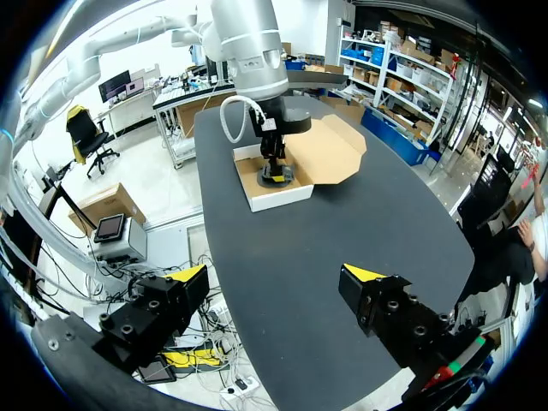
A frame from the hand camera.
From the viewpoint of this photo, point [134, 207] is 108.3 centimetres away.
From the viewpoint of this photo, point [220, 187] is 43.3 centimetres away.
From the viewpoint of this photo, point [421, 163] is 187.2 centimetres away.
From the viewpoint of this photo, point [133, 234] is 84.7 centimetres away.
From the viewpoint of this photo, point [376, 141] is 62.9 centimetres away.
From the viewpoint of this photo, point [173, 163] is 158.3 centimetres away.
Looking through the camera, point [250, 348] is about 21.6 centimetres away.
